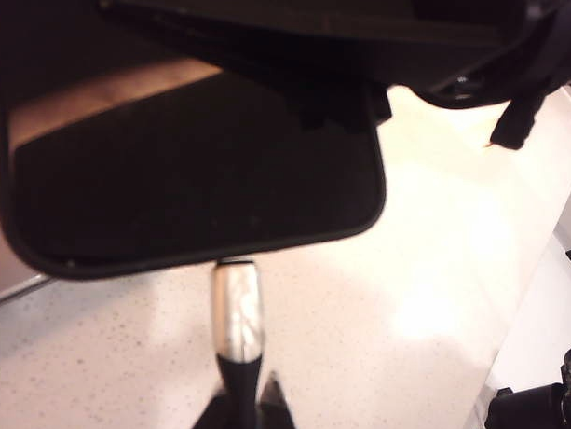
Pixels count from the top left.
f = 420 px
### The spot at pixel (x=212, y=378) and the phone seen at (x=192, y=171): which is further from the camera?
the spot at pixel (x=212, y=378)

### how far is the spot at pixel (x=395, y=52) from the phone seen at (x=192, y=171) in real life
2.0 inches

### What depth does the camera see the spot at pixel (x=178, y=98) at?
3.4 inches

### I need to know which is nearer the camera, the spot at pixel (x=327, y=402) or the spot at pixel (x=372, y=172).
the spot at pixel (x=372, y=172)

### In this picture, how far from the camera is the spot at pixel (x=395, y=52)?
3.6 inches

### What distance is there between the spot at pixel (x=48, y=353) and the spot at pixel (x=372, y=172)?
5.7 inches

